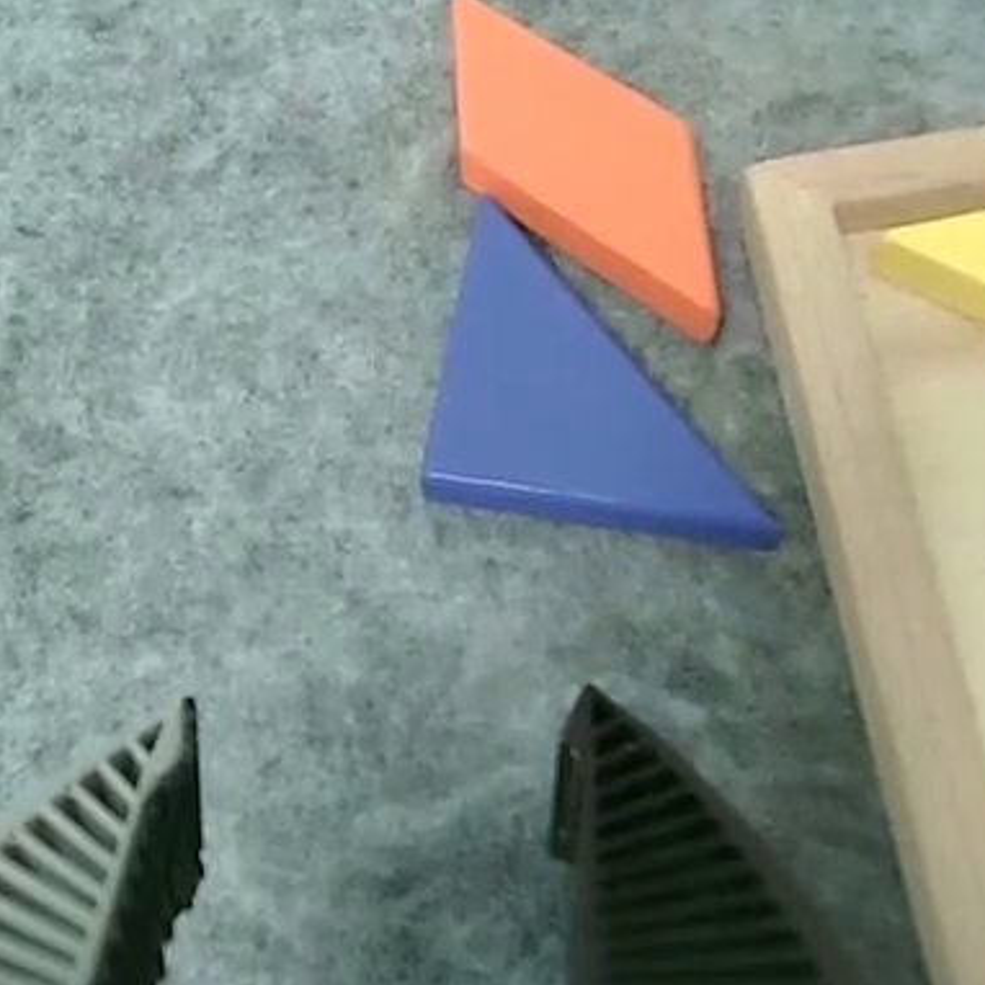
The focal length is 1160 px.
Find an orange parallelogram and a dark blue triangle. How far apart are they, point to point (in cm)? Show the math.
Orange parallelogram: pixel (571, 148), depth ≈ 17.6 cm
Dark blue triangle: pixel (555, 429), depth ≈ 16.2 cm
Offset in the image plane ≈ 4.4 cm
Depth offset = 17.6 − 16.2 = 1.4 cm
Straight-line distance = √(offset in the image plane² + depth offset²) = √(4.4² + 1.4²) = 4.6 cm
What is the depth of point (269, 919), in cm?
15.6
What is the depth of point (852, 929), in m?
0.145
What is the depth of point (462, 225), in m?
0.187
